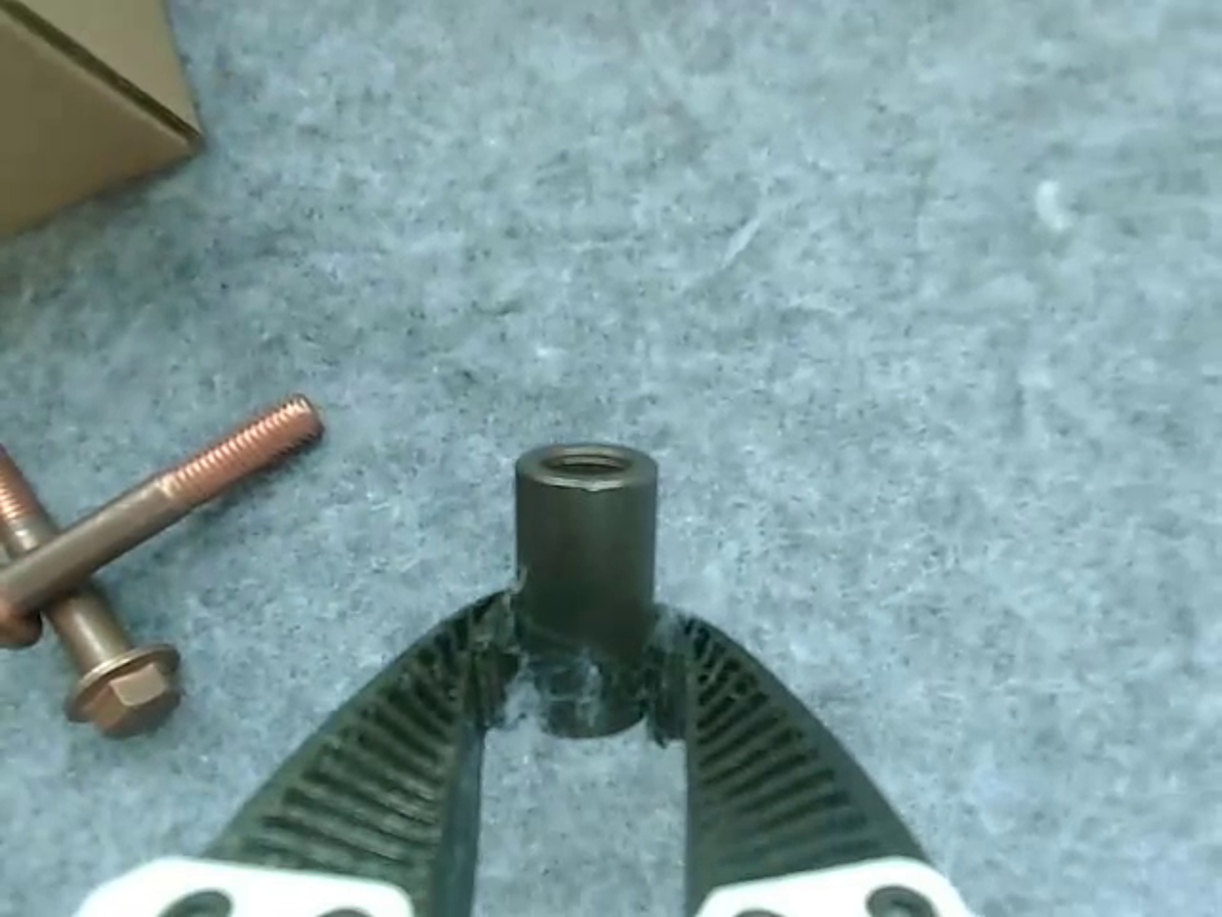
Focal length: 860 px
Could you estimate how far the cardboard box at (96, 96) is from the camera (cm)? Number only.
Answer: 15.5
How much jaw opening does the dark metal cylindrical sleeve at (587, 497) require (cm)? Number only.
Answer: 1.8
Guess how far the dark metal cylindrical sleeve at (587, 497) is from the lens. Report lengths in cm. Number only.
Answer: 10.6
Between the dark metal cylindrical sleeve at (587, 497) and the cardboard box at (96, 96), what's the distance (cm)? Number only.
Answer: 12.5
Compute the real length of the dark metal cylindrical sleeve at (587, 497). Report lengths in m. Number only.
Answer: 0.038
